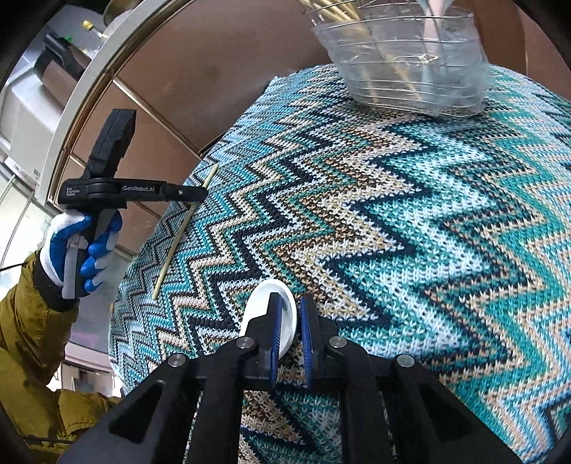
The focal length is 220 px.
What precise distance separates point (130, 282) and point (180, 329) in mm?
187

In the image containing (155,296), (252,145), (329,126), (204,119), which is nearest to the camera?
(329,126)

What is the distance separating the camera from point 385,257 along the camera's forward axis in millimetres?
114

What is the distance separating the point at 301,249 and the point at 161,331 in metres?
0.171

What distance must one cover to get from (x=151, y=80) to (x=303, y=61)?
0.308 m

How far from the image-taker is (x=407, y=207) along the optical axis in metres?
0.118

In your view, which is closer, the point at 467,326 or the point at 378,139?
the point at 467,326

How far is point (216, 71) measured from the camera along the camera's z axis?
31.4 centimetres

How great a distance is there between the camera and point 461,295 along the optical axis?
82 millimetres

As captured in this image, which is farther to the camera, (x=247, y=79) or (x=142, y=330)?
(x=247, y=79)

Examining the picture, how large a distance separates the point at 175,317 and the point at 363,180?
0.668 ft

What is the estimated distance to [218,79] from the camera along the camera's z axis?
0.328 meters

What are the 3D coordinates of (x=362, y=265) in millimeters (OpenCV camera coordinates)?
(40, 12, 119)

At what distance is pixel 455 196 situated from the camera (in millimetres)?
103

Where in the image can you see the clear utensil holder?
[410, 71]

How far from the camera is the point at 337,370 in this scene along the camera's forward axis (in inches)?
2.56

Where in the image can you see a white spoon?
(264, 303)

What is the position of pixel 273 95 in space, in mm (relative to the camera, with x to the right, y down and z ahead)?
(-29, -251, 315)

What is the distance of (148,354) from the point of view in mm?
184
